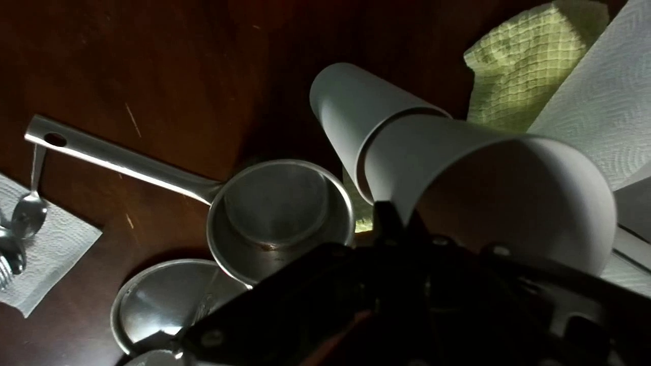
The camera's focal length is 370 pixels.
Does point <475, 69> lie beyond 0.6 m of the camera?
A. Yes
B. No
B
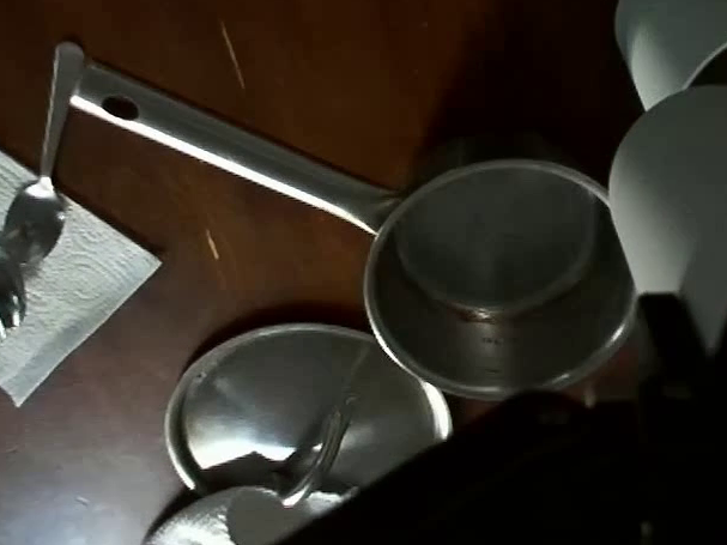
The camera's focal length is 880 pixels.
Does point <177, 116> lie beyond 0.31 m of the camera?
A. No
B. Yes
B
